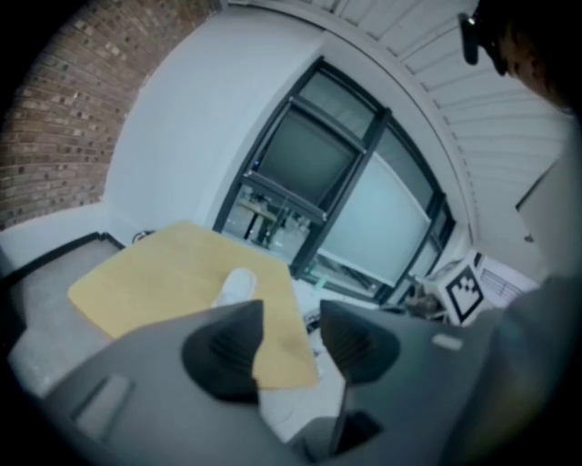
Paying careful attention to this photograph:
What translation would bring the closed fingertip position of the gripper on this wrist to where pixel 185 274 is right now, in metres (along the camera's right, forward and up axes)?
(-0.331, 0.235, -0.071)

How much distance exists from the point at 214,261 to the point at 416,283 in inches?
124.69

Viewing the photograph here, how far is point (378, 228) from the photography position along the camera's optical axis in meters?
1.52

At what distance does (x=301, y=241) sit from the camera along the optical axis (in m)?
1.54

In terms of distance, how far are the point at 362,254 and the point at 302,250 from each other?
2.525 ft

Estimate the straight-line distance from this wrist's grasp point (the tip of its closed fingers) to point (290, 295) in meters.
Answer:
0.47

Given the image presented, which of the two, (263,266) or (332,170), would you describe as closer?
(263,266)

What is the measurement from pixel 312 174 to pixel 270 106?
2.330ft

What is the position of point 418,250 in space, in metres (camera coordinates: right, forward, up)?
(2.033, 1.729, -0.280)

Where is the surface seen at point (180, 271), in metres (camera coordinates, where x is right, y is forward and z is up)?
(-0.337, 0.342, -0.117)

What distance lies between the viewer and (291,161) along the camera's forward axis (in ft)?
4.03

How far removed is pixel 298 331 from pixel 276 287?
20.5cm

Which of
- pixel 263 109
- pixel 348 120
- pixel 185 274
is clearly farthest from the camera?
pixel 348 120

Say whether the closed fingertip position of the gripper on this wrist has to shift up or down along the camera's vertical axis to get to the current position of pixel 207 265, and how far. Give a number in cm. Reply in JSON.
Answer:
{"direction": "down", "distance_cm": 6.1}

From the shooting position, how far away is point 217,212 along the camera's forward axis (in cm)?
105.2

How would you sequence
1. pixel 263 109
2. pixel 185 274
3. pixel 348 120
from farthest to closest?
pixel 348 120, pixel 263 109, pixel 185 274

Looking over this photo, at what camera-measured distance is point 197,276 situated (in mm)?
369

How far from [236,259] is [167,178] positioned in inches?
32.49

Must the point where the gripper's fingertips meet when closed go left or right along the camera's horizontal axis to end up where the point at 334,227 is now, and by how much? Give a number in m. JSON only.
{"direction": "right", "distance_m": 0.439}

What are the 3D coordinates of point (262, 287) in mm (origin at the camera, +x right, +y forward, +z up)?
(-111, 492, -204)

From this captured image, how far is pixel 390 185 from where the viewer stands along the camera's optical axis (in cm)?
139.6

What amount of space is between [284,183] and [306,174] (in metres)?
0.24

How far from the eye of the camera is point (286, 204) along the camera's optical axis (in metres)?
1.18

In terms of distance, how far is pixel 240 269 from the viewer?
403 mm

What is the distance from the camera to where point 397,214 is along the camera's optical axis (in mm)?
1521

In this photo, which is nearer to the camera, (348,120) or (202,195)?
(202,195)

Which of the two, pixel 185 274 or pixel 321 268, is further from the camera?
pixel 321 268
